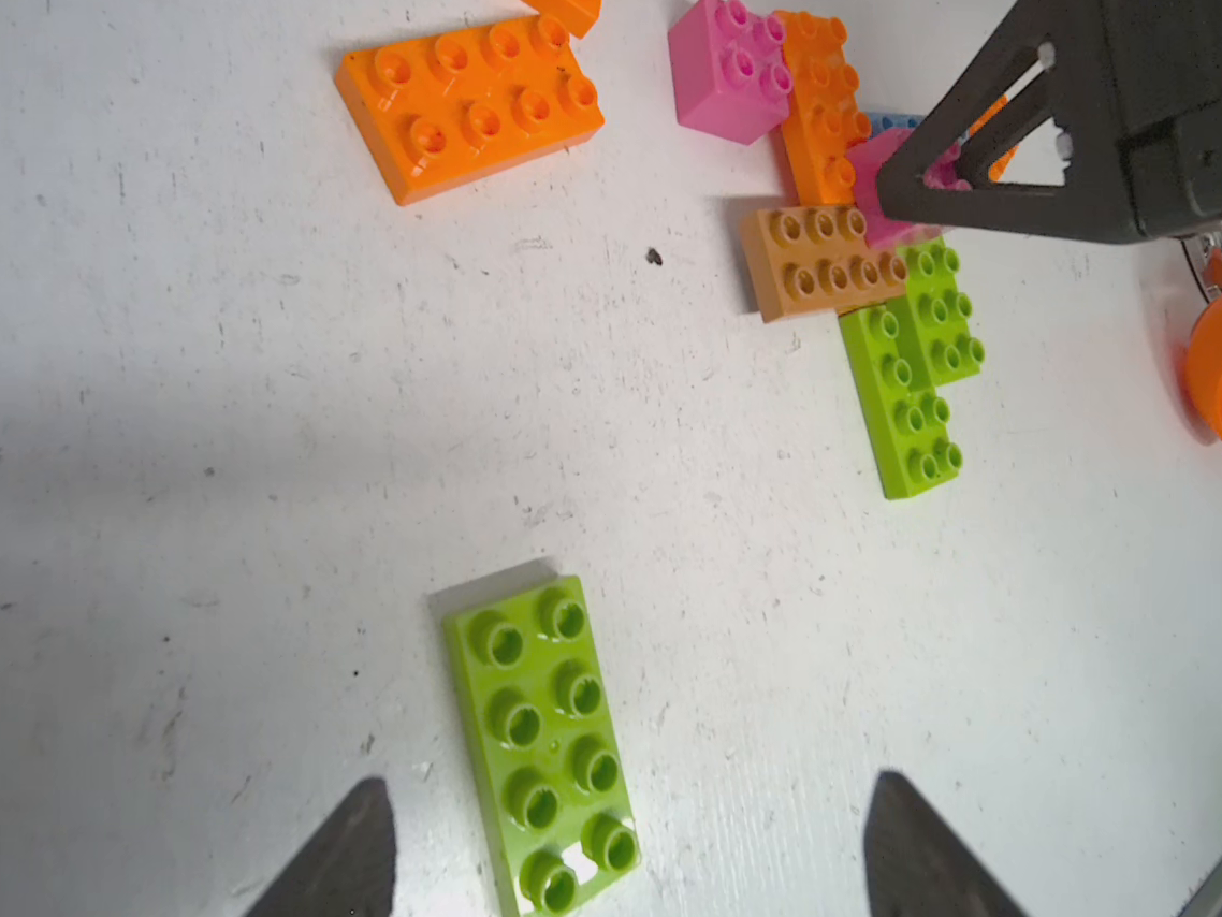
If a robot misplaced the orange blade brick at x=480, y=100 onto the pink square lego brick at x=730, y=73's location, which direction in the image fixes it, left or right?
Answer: left
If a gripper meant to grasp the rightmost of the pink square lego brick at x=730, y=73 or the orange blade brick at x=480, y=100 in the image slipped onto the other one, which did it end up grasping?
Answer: the orange blade brick
